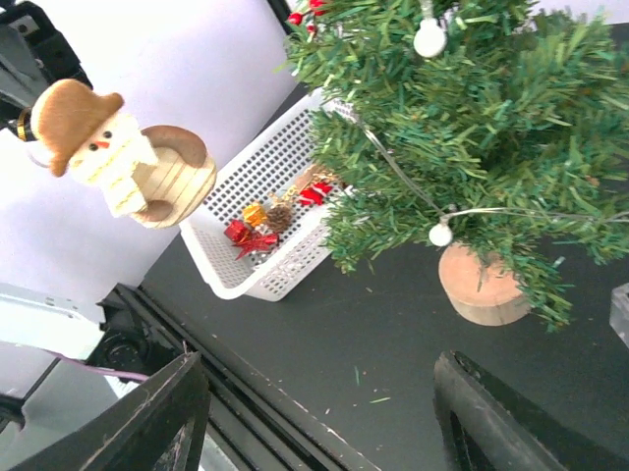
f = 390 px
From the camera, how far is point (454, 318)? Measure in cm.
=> From where the picture was taken, point (454, 318) is about 43.7 cm away.
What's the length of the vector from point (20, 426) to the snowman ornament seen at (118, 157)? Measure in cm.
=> Measured in 3D, the distance from point (20, 426) to the snowman ornament seen at (118, 157) is 74.0 cm.
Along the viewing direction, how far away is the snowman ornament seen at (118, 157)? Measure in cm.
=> The distance between the lens and the snowman ornament seen at (118, 157) is 24.9 cm.
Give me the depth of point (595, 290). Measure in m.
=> The camera sees point (595, 290) at a depth of 0.383 m.
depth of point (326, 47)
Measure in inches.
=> From where the picture was taken, point (326, 47) is about 7.5 in away.
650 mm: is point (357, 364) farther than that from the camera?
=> Nope.
